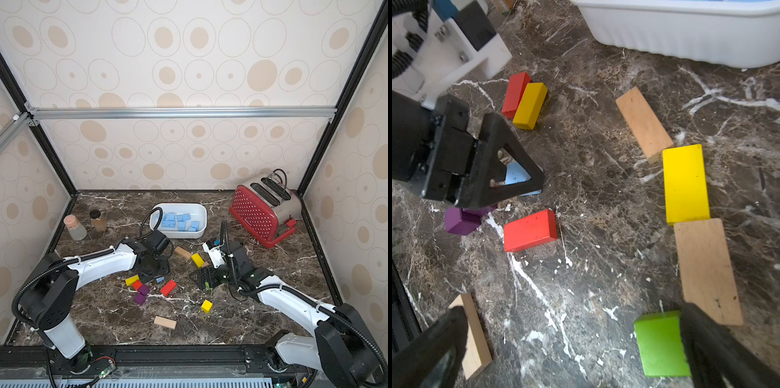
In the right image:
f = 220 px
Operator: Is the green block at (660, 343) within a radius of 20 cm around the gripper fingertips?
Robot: yes
